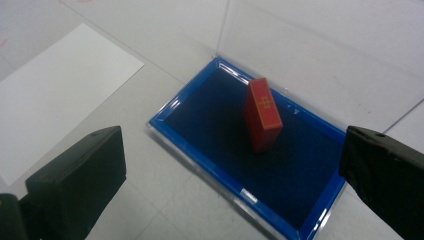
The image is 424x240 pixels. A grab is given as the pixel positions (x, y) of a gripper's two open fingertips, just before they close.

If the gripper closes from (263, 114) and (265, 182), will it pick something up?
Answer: No

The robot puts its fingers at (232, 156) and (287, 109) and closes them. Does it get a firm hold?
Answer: Yes

